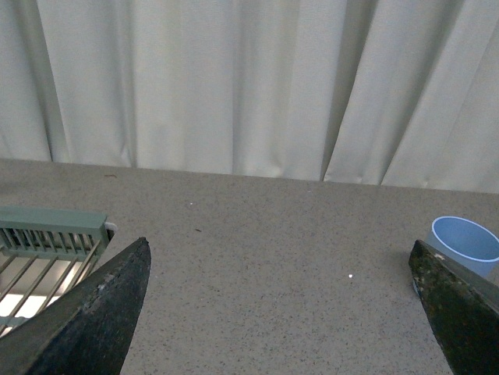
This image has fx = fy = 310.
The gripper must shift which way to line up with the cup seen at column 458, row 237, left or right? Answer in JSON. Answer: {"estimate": "right"}
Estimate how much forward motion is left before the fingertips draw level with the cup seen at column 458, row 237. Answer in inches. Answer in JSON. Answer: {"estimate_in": 10.1}
